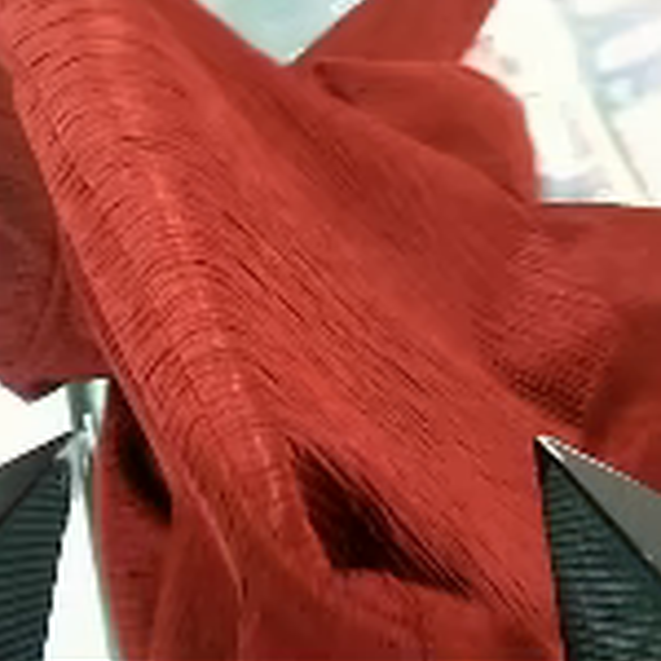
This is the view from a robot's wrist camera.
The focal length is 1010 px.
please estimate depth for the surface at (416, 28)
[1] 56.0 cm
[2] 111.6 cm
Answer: 1
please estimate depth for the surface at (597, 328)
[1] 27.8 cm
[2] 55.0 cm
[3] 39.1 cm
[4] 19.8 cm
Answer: 3
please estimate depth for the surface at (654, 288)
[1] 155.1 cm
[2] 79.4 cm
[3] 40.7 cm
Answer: 3
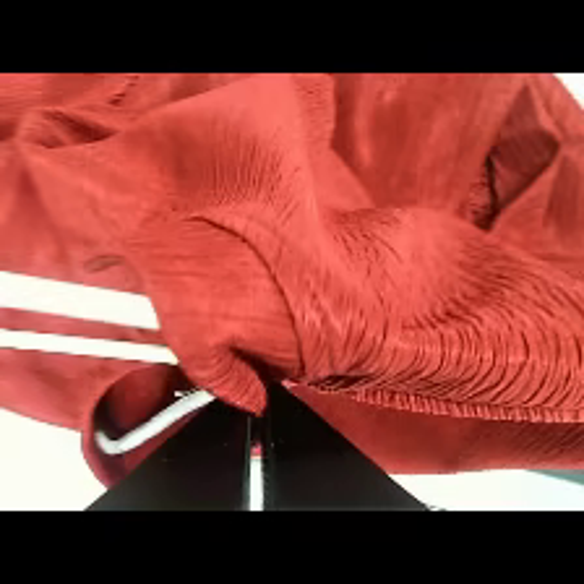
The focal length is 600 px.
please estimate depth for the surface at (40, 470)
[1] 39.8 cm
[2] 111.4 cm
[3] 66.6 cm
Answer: 1
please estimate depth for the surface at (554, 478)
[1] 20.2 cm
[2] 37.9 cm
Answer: 2
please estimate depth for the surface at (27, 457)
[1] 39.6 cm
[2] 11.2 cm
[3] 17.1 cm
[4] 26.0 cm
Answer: 1
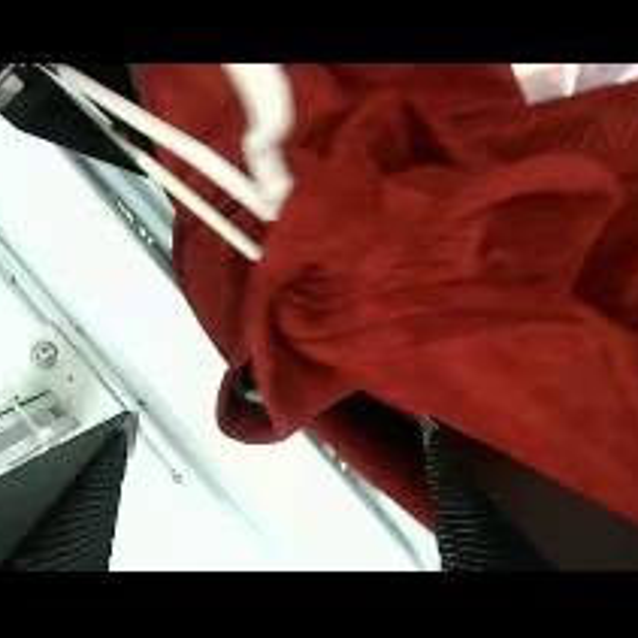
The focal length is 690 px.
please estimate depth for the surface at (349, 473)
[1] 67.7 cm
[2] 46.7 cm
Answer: 2
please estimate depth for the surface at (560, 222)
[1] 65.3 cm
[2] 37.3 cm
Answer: 2
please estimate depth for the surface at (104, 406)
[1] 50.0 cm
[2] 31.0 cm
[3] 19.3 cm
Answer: 1
